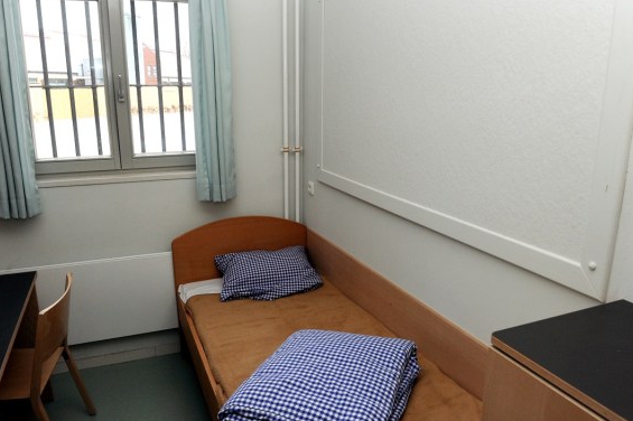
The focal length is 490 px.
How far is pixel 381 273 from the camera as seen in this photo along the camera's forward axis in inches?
92.9

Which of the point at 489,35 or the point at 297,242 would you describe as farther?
the point at 297,242

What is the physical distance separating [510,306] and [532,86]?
0.70 m

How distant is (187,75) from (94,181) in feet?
2.66

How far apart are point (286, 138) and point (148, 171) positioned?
0.86m

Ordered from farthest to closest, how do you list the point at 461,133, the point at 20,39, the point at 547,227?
1. the point at 20,39
2. the point at 461,133
3. the point at 547,227

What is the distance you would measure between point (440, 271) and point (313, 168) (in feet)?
4.31

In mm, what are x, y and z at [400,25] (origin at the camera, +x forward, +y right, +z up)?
(2041, 349, 769)

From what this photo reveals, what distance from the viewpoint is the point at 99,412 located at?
2.51 metres

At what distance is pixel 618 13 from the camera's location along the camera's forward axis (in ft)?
3.90

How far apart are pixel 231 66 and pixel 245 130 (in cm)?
38

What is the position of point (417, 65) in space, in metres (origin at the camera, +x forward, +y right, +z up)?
(1.96, 0.40, 0.58)

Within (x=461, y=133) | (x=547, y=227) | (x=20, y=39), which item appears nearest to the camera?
(x=547, y=227)

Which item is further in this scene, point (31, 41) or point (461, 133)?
point (31, 41)

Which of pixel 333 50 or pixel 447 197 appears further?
pixel 333 50

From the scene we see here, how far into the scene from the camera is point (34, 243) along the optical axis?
271 centimetres

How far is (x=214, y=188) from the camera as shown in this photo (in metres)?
2.90

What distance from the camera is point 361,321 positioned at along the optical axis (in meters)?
2.37

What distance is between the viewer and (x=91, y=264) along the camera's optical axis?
277 centimetres

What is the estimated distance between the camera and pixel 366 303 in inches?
97.9

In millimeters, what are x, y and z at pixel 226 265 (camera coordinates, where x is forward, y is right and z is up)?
(2908, -530, -328)

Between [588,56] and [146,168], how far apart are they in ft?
7.68

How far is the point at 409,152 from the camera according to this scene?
6.75ft
